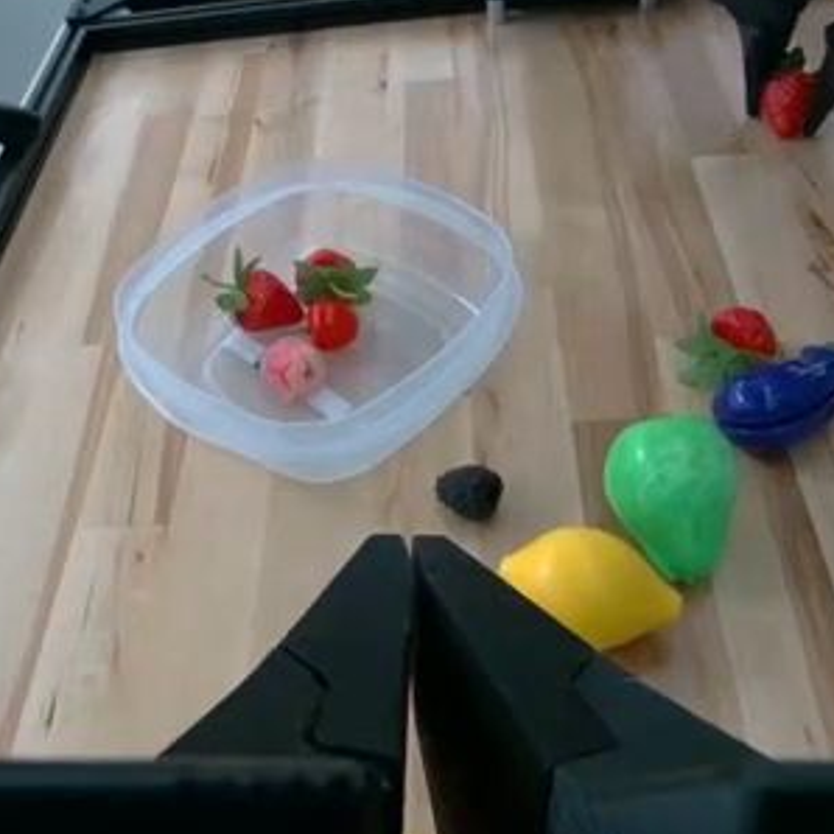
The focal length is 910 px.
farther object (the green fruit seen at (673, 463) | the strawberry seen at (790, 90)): the strawberry
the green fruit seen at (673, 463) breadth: 45 mm
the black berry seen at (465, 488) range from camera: 382 mm
